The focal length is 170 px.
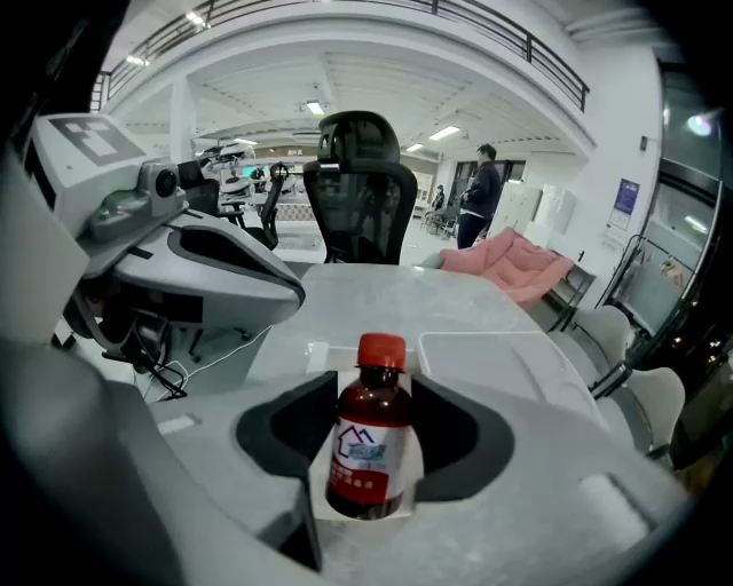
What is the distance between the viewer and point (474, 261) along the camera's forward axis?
4.004 ft

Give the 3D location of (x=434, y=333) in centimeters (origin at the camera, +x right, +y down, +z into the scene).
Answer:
(8.8, 6.1, 22.3)

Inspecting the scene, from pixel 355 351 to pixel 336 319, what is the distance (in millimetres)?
140

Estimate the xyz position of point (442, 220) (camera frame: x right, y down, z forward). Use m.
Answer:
(2.263, -2.129, 4.950)

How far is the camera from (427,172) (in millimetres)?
5181

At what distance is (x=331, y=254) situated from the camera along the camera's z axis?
2.575 ft

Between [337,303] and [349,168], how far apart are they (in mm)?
404

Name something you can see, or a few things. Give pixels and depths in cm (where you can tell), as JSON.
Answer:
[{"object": "pale worktop", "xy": [389, 301], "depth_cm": 40.8}, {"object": "small bottle", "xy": [370, 452]}, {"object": "white tray", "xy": [504, 357], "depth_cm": 20.1}, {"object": "black chair", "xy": [360, 184], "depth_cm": 49.5}]

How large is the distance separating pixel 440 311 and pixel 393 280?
0.157m

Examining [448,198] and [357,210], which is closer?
[357,210]

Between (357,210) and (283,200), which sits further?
(283,200)

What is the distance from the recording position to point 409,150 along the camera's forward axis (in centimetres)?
477.4

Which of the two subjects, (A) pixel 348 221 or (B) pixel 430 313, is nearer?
(B) pixel 430 313

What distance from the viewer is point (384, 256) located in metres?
0.643

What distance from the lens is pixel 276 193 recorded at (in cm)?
125.7

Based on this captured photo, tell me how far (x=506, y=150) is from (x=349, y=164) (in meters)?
4.927

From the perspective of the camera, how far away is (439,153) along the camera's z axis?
15.288 feet

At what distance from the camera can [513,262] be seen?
1101 millimetres
